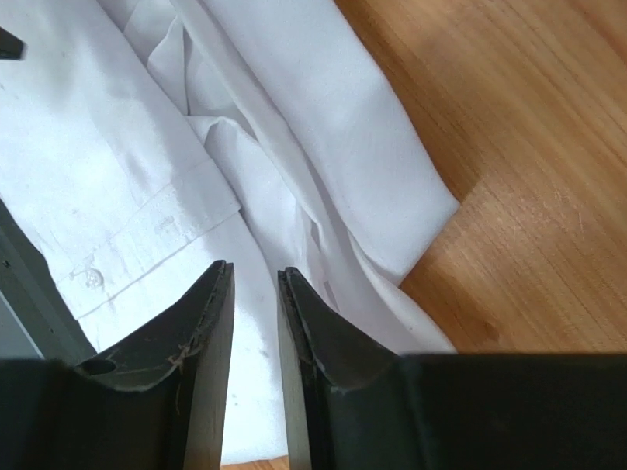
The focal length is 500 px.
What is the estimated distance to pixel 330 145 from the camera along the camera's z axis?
0.202m

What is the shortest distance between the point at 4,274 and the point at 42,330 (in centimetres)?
6.7

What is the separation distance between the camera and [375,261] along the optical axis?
21.4 cm

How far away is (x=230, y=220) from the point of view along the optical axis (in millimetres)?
224

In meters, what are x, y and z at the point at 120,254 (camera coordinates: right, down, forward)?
(-0.105, 0.010, 0.262)

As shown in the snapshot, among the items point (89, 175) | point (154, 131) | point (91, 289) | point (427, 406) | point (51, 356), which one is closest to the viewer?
point (427, 406)

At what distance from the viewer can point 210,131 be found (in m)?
0.219

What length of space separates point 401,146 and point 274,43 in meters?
0.066

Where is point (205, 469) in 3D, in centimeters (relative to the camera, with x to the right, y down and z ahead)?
(-2.0, 4.2, 8.9)

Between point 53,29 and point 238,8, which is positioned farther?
point 53,29

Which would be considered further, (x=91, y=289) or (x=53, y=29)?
(x=91, y=289)

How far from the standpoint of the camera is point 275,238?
221mm

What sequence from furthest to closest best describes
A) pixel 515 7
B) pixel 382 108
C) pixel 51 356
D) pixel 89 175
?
1. pixel 51 356
2. pixel 89 175
3. pixel 382 108
4. pixel 515 7

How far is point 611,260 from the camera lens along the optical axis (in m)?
0.181

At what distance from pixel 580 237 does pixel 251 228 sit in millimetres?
127

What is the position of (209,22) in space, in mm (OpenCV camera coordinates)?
(-44, -90, 204)

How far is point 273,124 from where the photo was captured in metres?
0.208

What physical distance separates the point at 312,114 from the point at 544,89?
0.267 ft

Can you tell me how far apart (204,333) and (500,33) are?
14.3cm

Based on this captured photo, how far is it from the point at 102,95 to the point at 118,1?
0.047 meters

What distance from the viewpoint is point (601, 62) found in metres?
0.161

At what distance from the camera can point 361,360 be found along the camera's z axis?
8.0 cm
